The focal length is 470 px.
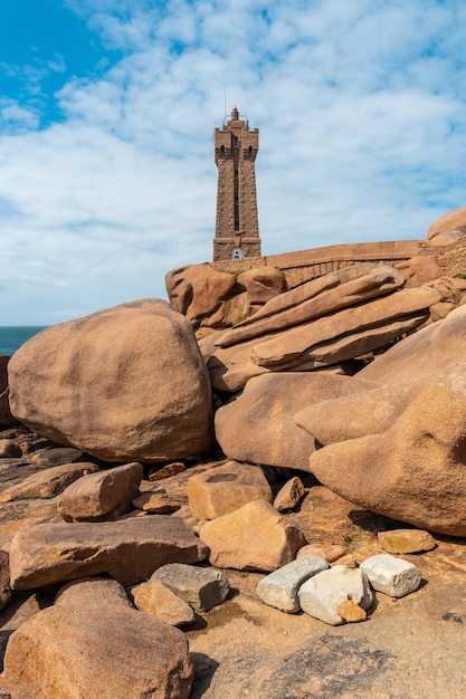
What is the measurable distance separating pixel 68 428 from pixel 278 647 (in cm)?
626

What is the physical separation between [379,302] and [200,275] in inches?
493

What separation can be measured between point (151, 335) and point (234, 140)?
36487 mm

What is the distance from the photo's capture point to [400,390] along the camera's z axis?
17.4ft

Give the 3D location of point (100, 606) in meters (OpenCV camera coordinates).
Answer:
(-1.06, 2.06, 3.79)

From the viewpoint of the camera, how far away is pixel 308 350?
9.26 metres

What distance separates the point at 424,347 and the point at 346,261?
11.2 m

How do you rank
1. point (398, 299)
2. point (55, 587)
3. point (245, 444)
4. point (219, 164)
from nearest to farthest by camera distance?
1. point (55, 587)
2. point (245, 444)
3. point (398, 299)
4. point (219, 164)

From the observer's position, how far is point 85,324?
30.8 ft

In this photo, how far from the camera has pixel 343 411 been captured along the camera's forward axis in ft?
18.7

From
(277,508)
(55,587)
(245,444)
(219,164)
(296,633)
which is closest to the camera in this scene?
(296,633)

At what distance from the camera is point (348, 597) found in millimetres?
3900

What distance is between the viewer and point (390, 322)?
9391 mm

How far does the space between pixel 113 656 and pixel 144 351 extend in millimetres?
5753

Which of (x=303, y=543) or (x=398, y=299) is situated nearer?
(x=303, y=543)

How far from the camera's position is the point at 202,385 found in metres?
8.64

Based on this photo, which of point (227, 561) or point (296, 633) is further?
point (227, 561)

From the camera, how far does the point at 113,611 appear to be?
3682 mm

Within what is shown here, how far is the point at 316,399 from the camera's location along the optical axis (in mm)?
7074

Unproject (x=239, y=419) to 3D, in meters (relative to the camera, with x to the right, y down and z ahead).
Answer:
(0.11, 1.13, 7.66)

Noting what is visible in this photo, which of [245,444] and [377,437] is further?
[245,444]

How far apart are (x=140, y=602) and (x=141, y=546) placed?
0.53m

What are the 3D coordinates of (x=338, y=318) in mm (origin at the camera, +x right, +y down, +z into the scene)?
(2105, -616, 9492)
